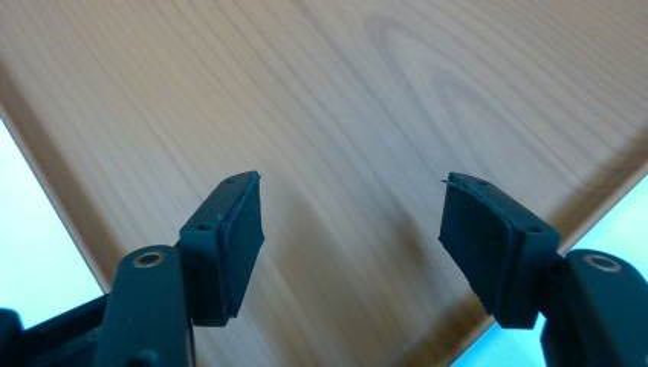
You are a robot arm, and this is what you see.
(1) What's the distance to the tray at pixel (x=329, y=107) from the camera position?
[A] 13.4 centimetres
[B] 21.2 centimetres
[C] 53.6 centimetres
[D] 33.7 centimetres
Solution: A
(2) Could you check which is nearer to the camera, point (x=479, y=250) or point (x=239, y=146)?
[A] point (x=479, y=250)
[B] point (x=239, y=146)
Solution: A
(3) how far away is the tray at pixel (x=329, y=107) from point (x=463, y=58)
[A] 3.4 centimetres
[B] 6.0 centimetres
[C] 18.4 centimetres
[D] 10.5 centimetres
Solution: B
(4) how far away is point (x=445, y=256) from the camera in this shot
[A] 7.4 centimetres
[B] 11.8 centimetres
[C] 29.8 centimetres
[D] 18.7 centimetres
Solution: B
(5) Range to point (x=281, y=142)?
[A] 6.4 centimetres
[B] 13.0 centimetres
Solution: B
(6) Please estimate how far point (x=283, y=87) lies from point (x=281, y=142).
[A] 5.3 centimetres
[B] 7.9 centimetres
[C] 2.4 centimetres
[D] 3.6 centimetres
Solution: C
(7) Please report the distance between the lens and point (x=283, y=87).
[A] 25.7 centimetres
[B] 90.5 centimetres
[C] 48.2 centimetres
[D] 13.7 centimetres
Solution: D
